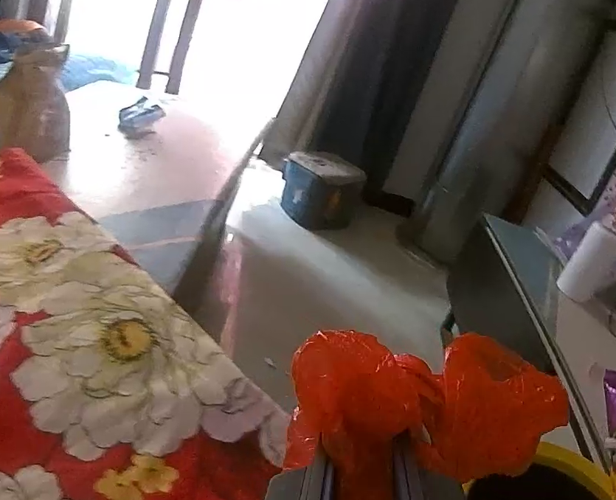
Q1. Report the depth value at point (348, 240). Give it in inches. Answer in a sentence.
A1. From the lens, point (348, 240) is about 74.0 in away.

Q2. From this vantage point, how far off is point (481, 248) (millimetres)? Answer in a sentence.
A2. The range from the camera to point (481, 248) is 1258 mm.

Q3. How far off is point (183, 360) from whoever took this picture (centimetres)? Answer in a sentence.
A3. Along the camera's viewing axis, point (183, 360) is 30.7 cm out.

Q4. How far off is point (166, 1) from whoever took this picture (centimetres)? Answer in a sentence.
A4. Point (166, 1) has a depth from the camera of 202.1 cm.

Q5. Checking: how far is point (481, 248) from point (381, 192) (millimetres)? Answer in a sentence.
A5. The distance of point (481, 248) from point (381, 192) is about 955 mm.

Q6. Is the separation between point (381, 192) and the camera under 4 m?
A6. Yes

